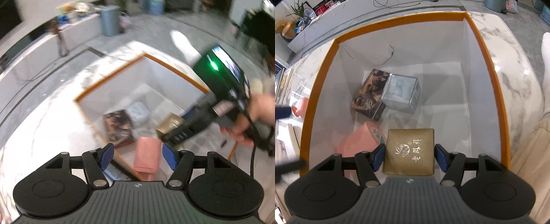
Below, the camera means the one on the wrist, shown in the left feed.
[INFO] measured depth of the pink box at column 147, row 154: 21.8 cm
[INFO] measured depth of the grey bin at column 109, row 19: 119.6 cm
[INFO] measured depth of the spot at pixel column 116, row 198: 4.7 cm
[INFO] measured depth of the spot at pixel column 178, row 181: 6.1 cm
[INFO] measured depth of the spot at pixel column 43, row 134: 29.7 cm
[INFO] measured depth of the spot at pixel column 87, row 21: 117.0 cm
